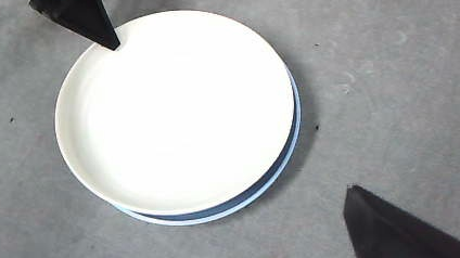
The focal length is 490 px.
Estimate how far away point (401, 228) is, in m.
0.097
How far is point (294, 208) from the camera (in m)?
0.390
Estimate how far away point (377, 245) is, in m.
0.106
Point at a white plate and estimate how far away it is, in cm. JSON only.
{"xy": [171, 121], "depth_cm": 44.2}
